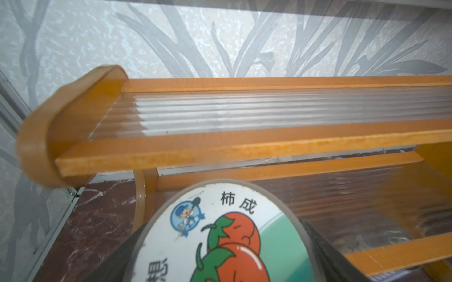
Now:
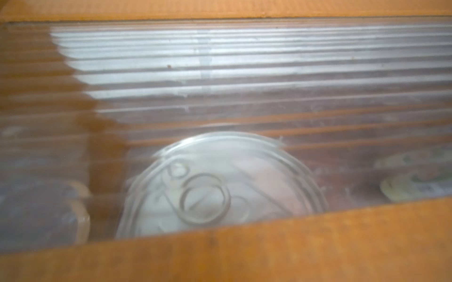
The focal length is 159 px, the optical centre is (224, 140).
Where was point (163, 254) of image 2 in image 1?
moved
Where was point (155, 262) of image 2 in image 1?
moved
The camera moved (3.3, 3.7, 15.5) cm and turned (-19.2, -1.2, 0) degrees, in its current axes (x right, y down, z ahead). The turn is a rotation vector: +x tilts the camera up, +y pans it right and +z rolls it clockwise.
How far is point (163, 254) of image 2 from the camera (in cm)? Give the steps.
Same point in image 1: it moved, so can't triangulate
Depth by eye ≈ 6.3 cm
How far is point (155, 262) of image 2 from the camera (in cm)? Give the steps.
Same point in image 1: it moved, so can't triangulate
Depth by eye ≈ 6.2 cm
